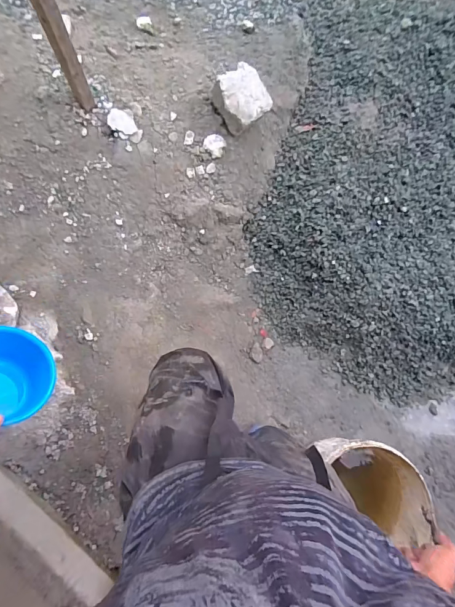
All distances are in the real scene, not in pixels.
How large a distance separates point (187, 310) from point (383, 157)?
1.023 meters

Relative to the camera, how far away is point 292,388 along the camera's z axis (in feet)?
4.748

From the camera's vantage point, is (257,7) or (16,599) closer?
(16,599)

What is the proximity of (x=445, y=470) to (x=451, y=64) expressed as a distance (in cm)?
166.7

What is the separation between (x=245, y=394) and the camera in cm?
141.3

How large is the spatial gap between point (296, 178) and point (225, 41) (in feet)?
2.071

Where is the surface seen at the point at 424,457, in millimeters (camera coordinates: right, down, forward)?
(813, 636, 1436)

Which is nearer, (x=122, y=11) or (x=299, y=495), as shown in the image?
(x=299, y=495)

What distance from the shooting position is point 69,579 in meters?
0.884

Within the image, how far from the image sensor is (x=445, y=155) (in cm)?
148.4

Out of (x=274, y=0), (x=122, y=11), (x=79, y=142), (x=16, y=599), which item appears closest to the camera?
(x=16, y=599)

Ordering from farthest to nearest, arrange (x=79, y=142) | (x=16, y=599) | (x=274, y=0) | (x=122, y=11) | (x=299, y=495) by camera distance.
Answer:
(x=274, y=0), (x=122, y=11), (x=79, y=142), (x=16, y=599), (x=299, y=495)

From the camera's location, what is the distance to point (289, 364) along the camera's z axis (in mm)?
1461

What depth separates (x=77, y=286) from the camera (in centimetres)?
125.9

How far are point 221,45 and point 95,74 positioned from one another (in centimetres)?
53.5

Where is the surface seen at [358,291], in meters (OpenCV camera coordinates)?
(0.512, -0.045, 1.376)

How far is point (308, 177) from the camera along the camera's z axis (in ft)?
4.690

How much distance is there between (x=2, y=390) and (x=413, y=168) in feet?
5.316

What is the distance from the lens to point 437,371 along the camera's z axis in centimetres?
148.5

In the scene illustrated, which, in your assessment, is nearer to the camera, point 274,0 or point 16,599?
point 16,599

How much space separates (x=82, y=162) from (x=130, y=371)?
0.781m

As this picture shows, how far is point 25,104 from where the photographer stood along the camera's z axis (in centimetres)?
122.3

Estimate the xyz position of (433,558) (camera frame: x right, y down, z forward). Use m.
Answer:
(0.331, 0.411, 0.557)
